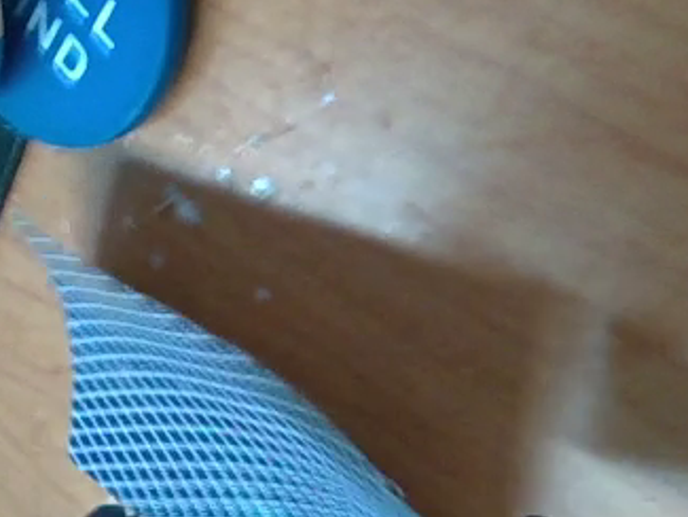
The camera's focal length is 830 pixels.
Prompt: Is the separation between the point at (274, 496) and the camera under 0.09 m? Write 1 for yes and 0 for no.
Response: 0

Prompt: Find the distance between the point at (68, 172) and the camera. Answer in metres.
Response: 0.135 m

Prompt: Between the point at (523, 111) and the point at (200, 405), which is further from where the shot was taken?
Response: the point at (200, 405)

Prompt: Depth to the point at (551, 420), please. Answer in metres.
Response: 0.109 m

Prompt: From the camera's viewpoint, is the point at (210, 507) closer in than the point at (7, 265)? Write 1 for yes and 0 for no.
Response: 1

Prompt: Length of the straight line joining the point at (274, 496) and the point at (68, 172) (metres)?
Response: 0.062 m

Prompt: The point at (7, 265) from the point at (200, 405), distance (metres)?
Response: 0.055 m

